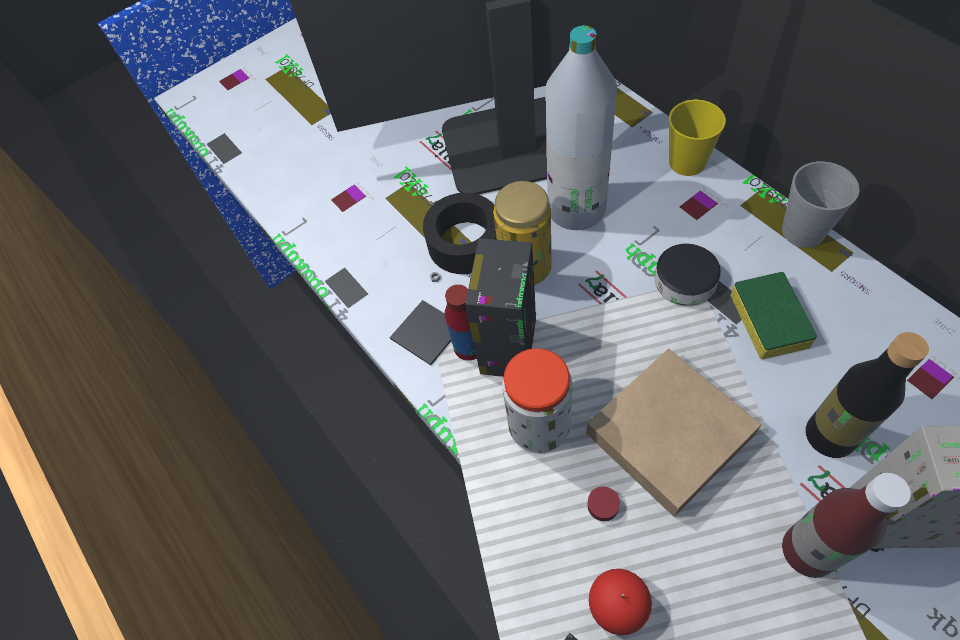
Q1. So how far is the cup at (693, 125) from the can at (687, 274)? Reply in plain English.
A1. About 26.5 cm.

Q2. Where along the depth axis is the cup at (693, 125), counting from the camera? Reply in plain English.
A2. The depth is 108.5 cm.

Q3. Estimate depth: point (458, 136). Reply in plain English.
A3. Depth: 117.1 cm.

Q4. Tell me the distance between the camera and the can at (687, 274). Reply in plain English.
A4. 96.8 cm, roughly.

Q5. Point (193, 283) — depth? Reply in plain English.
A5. Roughly 188.1 cm.

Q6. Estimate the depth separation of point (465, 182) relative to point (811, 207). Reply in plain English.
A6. The gap is 19.0 cm.

